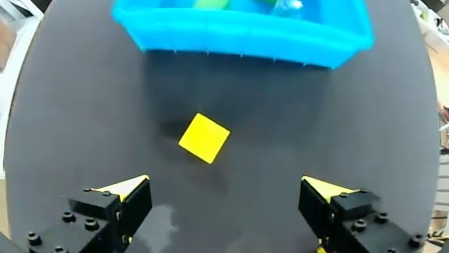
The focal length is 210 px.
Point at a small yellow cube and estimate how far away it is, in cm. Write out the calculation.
Position in the image: (203, 137)
Endpoints: (188, 128), (221, 149)
Span in the image = sqrt((221 - 188)**2 + (149 - 128)**2) = 39 px
True span ~ 3.1 cm
Distance from the camera = focal length * true span / span in the image = 210 * 3.1 / 39 = 16.7 cm
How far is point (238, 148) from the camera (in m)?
0.190
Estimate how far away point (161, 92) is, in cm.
20.0
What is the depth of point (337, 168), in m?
0.188
